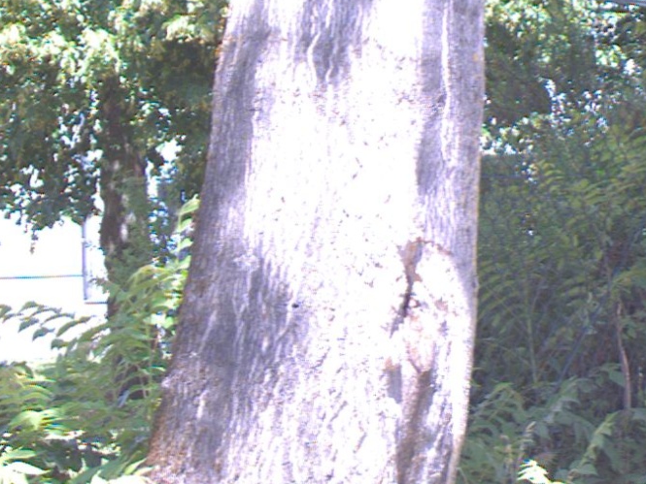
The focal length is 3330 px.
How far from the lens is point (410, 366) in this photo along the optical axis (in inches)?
237

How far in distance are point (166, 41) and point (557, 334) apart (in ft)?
41.7

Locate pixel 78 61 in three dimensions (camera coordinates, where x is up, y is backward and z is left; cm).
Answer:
(113, -2093, 154)

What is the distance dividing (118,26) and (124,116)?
68cm

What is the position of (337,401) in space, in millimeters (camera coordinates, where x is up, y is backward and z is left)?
(-285, -6015, -26)

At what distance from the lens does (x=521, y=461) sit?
302 inches

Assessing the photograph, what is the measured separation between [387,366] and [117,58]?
14942 mm

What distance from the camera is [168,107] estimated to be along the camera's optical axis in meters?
22.2

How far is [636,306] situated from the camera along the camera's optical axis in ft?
27.3

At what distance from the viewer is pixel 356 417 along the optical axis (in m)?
6.00

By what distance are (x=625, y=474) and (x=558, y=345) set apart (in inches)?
17.3

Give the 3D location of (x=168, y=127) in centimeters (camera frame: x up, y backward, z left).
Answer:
(73, -2138, 99)

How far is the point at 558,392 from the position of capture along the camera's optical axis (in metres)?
8.41

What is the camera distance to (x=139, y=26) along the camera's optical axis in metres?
21.1

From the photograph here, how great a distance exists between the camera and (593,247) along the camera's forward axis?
8519mm

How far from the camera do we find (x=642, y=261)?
28.4 feet
